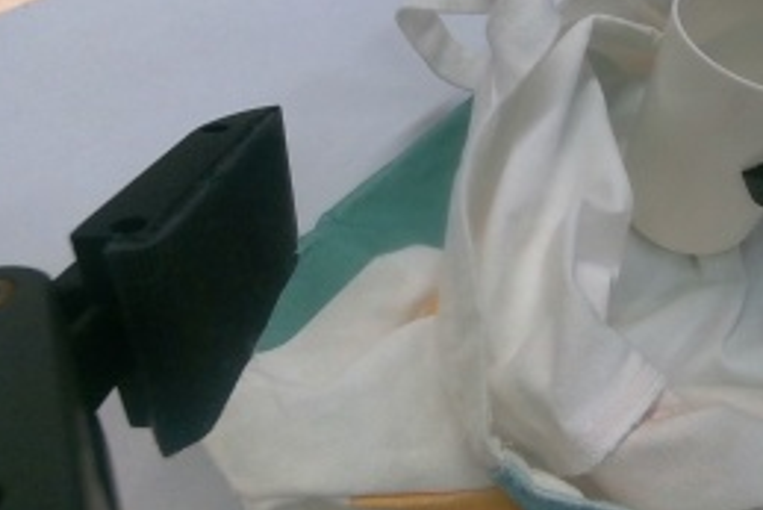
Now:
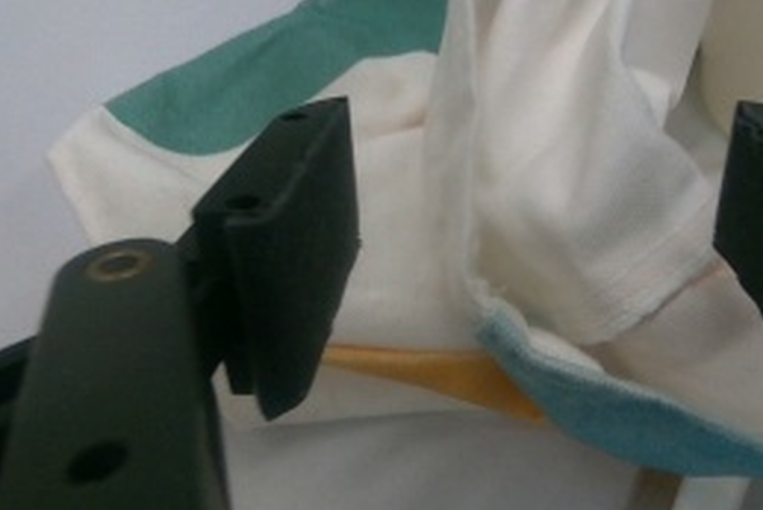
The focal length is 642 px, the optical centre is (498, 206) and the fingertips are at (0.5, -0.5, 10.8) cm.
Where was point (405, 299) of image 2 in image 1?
[435, 453]
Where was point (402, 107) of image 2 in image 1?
[409, 293]
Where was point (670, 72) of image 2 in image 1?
[608, 262]
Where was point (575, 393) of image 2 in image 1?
out of view
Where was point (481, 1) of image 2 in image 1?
[473, 231]
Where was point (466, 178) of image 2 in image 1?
[481, 366]
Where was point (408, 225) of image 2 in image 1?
[429, 394]
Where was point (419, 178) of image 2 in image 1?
[435, 357]
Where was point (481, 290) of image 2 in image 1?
[496, 446]
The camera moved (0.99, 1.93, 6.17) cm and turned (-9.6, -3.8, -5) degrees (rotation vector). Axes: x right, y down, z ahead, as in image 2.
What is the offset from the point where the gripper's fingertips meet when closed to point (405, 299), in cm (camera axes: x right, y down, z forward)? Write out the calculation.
In image 1: (435, 453)
Lens distortion: small
Without the rotation = (435, 453) rotated by (9.6, 3.8, 5) degrees = (464, 331)
Disparity in x = 464 - 405 = 59 px
Pixels from centre = 464 - 498 = -34 px
Depth = (focal length * move right - pixels from centre * move ahead) / disparity = (642 * 0.99 - (-34) * 6.17) / 59 = (635.58 - (-209.78)) / 59 = 845.36 / 59 = 14.3 cm
Right of the camera = (x - centre x) * depth / focal length = (405 - 498) * 14.3 / 642 = -2.1 cm
Down from the camera = (y - centre y) * depth / focal length = (299 - 206) * 14.3 / 642 = 2.1 cm
From the fingertips = (right, down, depth) - fingertips = (-2.1, 2.1, 14.3) - (0.5, -0.5, 10.8) = (-2.6, 2.6, 3.5) cm
Would closing now pinch that exact spot? no
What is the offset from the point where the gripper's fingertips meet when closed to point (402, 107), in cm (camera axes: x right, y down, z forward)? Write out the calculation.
In image 1: (409, 293)
Lens distortion: small
Without the rotation = (409, 293) rotated by (9.6, 3.8, 5) degrees = (450, 179)
Disparity in y = 179 - 107 = 72 px
Pixels from centre = 179 - 206 = -27 px
Depth = (focal length * move down - pixels from centre * move ahead) / disparity = (642 * 1.93 - (-27) * 6.17) / 72 = (1239.06 - (-166.59)) / 72 = 1405.65 / 72 = 19.5 cm
Right of the camera = (x - centre x) * depth / focal length = (402 - 498) * 19.5 / 642 = -2.9 cm
Down from the camera = (y - centre y) * depth / focal length = (107 - 206) * 19.5 / 642 = -3.0 cm
From the fingertips = (right, down, depth) - fingertips = (-2.9, -3.0, 19.5) - (0.5, -0.5, 10.8) = (-3.4, -2.5, 8.7) cm
Would closing now pinch that exact spot? no
